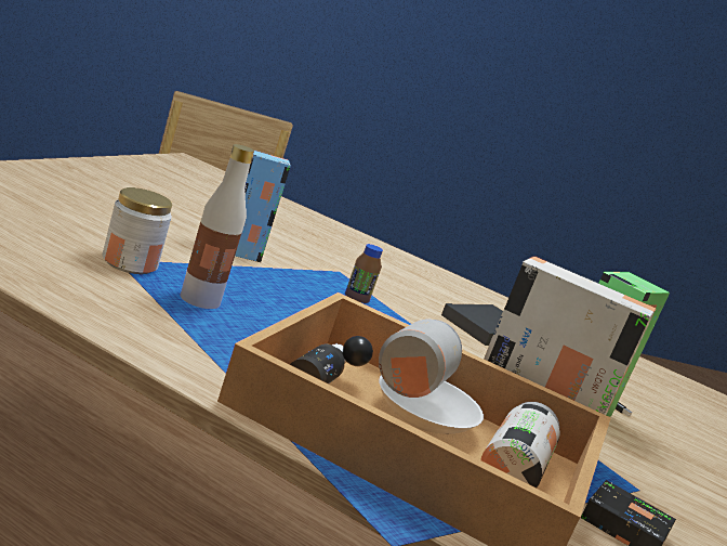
Q: How far off is the jar located at (420, 358) from whoever took this picture?
A) 44.9 centimeters B) 104.4 centimeters C) 68.5 centimeters D) 29.4 centimeters
A: B)
Q: Out of the box located at (568, 334) and the bottle located at (365, 274), which is closer in?
A) the bottle B) the box
A: B)
Q: What's the distance between the bottle located at (365, 274) and the box located at (568, 334)?
A) 138.1 centimeters B) 75.4 centimeters C) 41.1 centimeters D) 253.1 centimeters
A: C)
